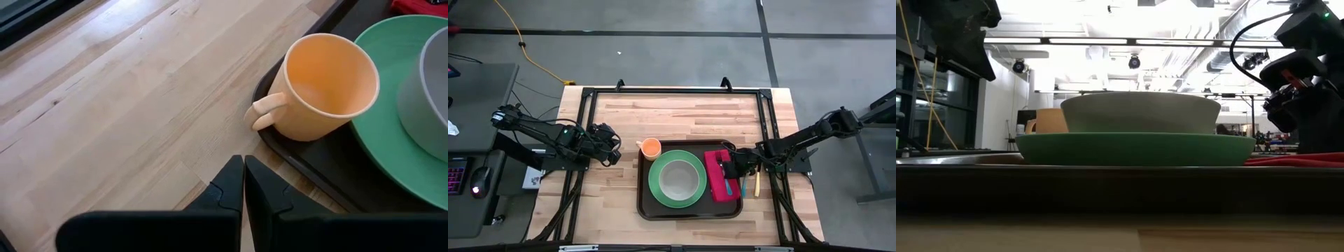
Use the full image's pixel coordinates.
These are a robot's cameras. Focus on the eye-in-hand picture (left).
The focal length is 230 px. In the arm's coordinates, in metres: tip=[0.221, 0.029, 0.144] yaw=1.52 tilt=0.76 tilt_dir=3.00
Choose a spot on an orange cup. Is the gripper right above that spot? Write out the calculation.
Orange cup: pixel (329, 83)
Going straight down, the gripper lands at: (222, 199)
Gap right in the picture ~ 0.117 m
Gap up in the picture ~ 0.122 m
Picture right, in the arm's axes = (cos(yaw), sin(yaw)) = (cos(1.52), sin(1.52)) = (0.051, 0.999)
Picture up, in the arm's axes = (-sin(yaw), cos(yaw)) = (-0.999, 0.051)
Move = gap right * picture right + gap up * picture up = 0.117 * (0.051, 0.999) + 0.122 * (-0.999, 0.051) = (-0.116, 0.123) m
Target = tip + move = (0.221, 0.029) + (-0.116, 0.123) = (0.105, 0.152) m
Length of the move = sqrt((-0.116)**2 + 0.123**2) = 0.169 m
Lined up (within 0.02 m)? 0.169 >= 0.02, so no
